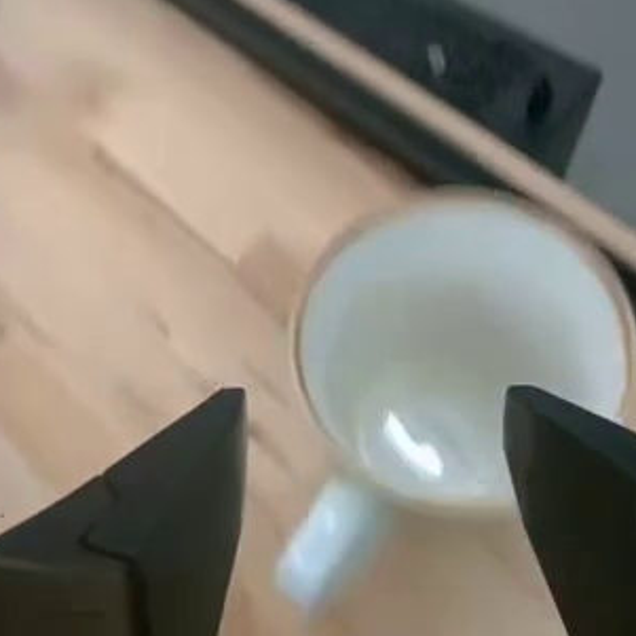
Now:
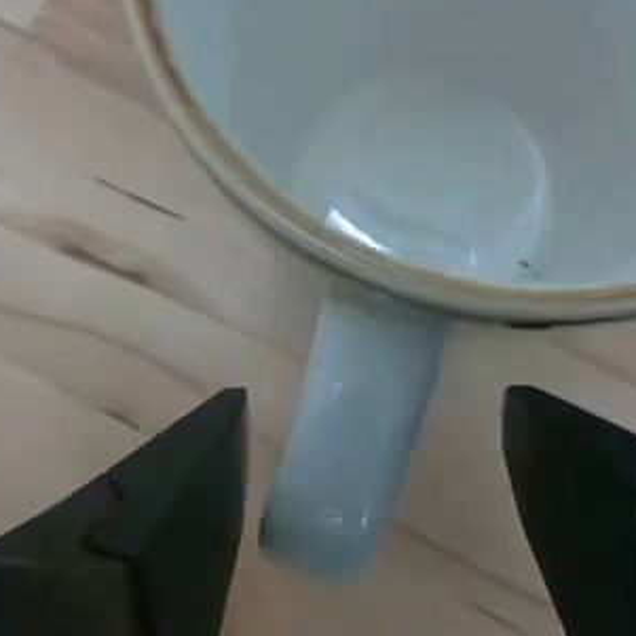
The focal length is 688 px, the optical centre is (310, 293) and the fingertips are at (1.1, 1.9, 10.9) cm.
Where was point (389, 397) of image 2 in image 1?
[355, 524]
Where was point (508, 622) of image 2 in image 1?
out of view
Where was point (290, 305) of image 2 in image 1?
[322, 471]
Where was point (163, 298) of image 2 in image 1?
[261, 450]
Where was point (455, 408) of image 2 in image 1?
[411, 570]
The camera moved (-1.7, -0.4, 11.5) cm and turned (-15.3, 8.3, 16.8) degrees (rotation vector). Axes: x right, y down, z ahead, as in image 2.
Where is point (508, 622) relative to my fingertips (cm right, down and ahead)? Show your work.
Match in image 1: out of view, so can't triangulate
Estimated depth ≈ 17.3 cm
Right of the camera = (x − centre x) × depth / focal length = (508 − 310) × 17.3 / 688 = 5.0 cm
Down from the camera = (y − centre y) × depth / focal length = (622 − 293) × 17.3 / 688 = 8.3 cm
From the fingertips = (right, down, depth) − fingertips = (5.0, 8.3, 17.3) − (1.1, 1.9, 10.9) = (3.9, 6.4, 6.4) cm
Between the fingers? no
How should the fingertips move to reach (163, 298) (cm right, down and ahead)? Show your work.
Match in image 1: (261, 450)
Lens distortion: small, but the shift is too small to rely on once the turn is undone
Estimated depth ≈ 18.9 cm
Right of the camera = (x − centre x) × depth / focal length = (163 − 310) × 18.9 / 688 = -4.0 cm
Down from the camera = (y − centre y) × depth / focal length = (298 − 293) × 18.9 / 688 = 0.1 cm
From the fingertips = (right, down, depth) − fingertips = (-4.0, 0.1, 18.9) − (1.1, 1.9, 10.9) = (-5.1, -1.8, 8.0) cm
Between the fingers? no
